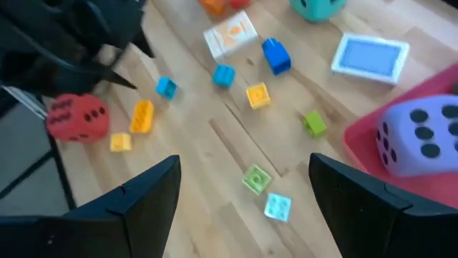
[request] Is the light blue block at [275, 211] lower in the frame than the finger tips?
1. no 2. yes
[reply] 2. yes
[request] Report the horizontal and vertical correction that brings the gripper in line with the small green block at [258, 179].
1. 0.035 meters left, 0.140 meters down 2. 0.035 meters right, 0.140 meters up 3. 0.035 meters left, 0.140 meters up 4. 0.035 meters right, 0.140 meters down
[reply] 4. 0.035 meters right, 0.140 meters down
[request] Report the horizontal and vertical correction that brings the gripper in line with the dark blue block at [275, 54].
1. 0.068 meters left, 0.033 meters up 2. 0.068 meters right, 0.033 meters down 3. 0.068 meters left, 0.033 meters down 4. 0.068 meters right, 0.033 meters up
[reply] 4. 0.068 meters right, 0.033 meters up
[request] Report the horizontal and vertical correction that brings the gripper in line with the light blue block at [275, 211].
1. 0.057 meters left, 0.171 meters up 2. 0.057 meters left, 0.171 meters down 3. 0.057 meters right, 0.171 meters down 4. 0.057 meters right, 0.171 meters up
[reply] 3. 0.057 meters right, 0.171 meters down
